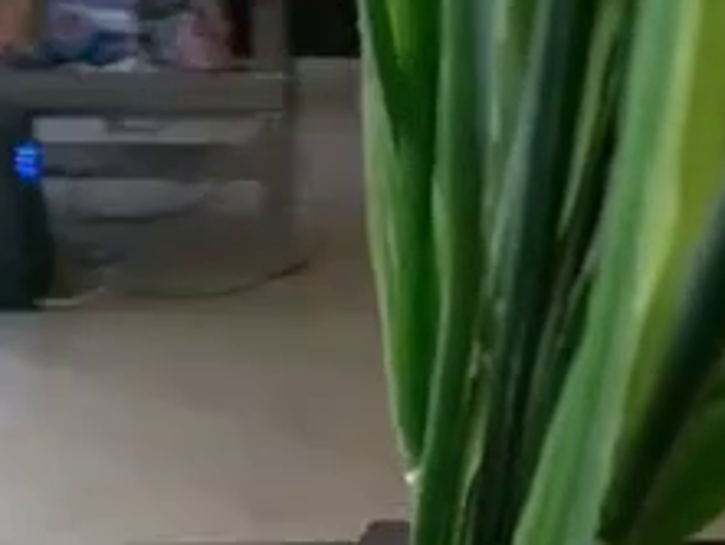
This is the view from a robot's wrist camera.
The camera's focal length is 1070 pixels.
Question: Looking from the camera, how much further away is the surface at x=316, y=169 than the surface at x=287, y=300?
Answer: ~0.96 meters.

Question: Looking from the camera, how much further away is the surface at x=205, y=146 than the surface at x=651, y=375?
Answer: ~3.51 meters.

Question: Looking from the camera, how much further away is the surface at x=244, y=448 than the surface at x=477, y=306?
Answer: ~2.26 meters.

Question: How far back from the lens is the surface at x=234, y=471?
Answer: ~2.26 meters.

